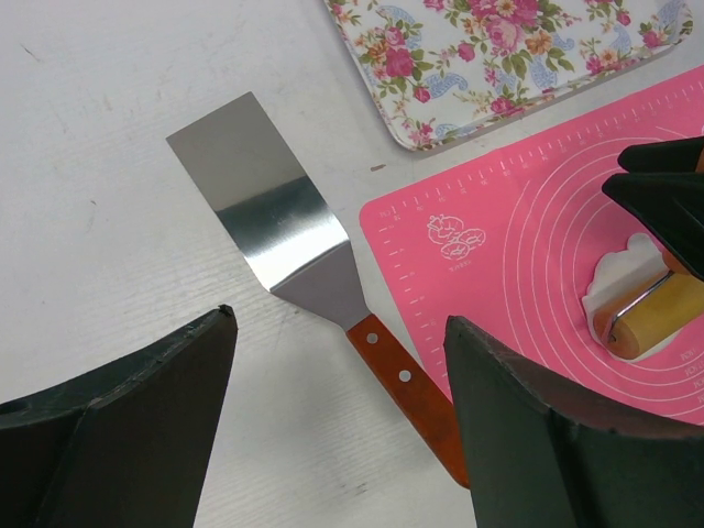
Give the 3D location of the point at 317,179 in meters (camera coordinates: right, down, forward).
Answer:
(-0.025, -0.062, 0.351)

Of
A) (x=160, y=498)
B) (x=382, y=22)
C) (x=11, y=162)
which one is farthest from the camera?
(x=382, y=22)

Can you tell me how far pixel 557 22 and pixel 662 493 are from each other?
439mm

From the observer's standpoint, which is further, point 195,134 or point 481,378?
point 195,134

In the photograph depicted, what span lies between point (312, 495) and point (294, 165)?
0.232 metres

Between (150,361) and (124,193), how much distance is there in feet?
0.870

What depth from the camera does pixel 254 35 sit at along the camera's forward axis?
0.358m

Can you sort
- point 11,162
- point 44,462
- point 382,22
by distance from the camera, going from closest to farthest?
point 44,462 < point 11,162 < point 382,22

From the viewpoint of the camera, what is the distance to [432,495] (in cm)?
33.4

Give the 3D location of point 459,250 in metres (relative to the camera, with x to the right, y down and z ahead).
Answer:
(0.081, -0.010, 0.361)

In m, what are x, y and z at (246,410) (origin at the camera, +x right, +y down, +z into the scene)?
(-0.071, 0.100, 0.322)

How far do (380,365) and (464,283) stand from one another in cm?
11.3

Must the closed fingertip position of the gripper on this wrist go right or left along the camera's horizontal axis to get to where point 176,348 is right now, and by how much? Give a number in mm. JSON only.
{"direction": "left", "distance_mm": 36}

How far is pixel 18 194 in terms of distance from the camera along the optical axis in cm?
31.8

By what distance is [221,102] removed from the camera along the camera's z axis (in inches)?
13.68

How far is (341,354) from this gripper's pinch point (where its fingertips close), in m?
0.193

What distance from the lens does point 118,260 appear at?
12.68 inches

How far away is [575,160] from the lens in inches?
15.21

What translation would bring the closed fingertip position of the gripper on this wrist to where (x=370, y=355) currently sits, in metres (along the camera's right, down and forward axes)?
(0.015, 0.036, 0.135)

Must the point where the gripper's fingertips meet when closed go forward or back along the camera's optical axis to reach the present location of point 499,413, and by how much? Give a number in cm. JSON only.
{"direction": "back", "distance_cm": 5.6}

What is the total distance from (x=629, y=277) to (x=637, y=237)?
0.035 meters

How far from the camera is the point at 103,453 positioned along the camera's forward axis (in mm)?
75

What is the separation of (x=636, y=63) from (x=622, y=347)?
0.814 ft

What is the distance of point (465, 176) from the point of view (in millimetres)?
370

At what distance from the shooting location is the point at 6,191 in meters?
0.317

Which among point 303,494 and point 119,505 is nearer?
point 119,505

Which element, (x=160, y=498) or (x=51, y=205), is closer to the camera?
(x=160, y=498)
